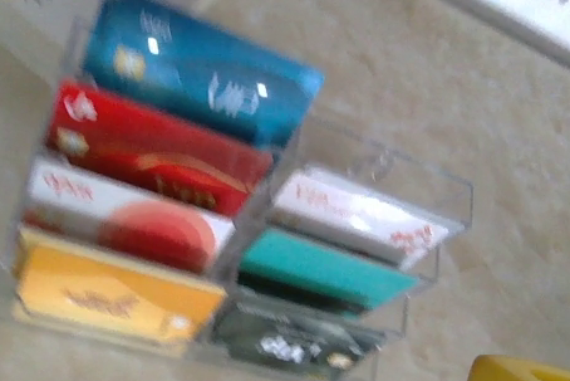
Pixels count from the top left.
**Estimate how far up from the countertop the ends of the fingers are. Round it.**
The fingertips are 17 centimetres off the countertop.

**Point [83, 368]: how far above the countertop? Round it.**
Measured up from the countertop, point [83, 368] is at 0 centimetres.

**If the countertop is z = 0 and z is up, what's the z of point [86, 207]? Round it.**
Relative to the countertop, the height of point [86, 207] is 6 centimetres.

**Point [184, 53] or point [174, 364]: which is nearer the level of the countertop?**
Of point [184, 53] and point [174, 364], point [174, 364] is lower.

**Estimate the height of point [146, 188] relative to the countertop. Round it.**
Relative to the countertop, the height of point [146, 188] is 6 centimetres.

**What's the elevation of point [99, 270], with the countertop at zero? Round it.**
Relative to the countertop, the height of point [99, 270] is 5 centimetres.

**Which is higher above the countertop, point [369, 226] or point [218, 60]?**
Of point [369, 226] and point [218, 60], point [218, 60] is higher.

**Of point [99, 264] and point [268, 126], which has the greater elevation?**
The one that's higher is point [268, 126].

